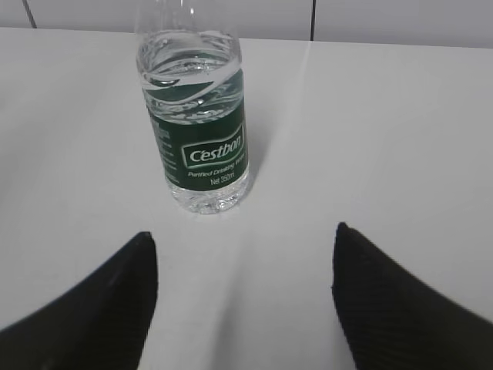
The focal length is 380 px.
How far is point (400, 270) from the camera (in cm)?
9.2
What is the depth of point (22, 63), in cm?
47.4
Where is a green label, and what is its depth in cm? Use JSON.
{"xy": [204, 156], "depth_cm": 22.9}
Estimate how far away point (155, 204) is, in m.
0.279
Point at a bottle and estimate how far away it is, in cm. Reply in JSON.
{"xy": [189, 54], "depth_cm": 20.2}
